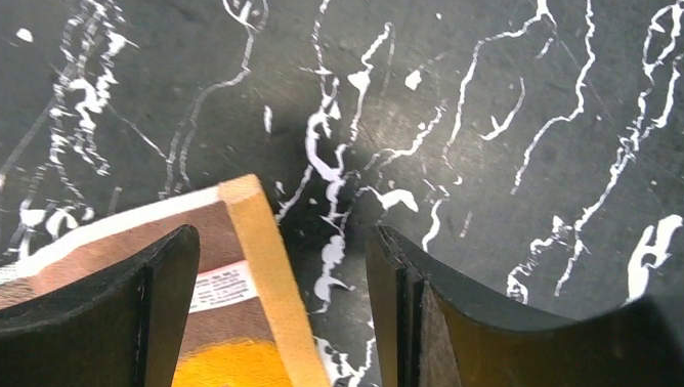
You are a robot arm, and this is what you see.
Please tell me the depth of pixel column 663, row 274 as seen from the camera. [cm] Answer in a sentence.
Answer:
In camera coordinates, pixel column 663, row 274 has a depth of 19.7 centimetres.
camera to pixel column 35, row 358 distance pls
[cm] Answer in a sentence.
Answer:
Measured from the camera, pixel column 35, row 358 is 5.2 centimetres away.
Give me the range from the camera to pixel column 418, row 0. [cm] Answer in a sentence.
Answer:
Looking through the camera, pixel column 418, row 0 is about 17.2 centimetres away.
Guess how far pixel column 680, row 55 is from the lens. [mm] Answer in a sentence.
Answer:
Pixel column 680, row 55 lies at roughly 181 millimetres from the camera.
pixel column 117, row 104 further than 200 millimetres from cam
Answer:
No.
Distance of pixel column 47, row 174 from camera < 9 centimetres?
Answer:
No.
